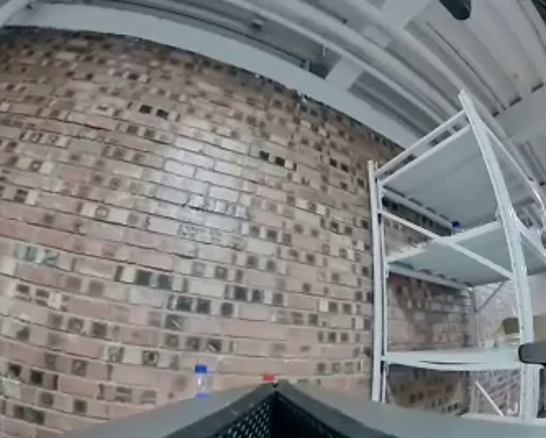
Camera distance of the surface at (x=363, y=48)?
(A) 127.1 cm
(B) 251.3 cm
(A)
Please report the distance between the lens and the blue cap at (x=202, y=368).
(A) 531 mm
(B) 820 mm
(A)
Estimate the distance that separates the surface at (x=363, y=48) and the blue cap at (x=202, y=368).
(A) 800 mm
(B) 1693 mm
(B)
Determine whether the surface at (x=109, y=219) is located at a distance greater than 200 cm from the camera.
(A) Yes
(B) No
(B)
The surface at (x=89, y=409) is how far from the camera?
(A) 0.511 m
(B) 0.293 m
(A)
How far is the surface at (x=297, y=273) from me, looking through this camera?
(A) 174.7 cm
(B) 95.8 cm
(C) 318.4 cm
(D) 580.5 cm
(B)
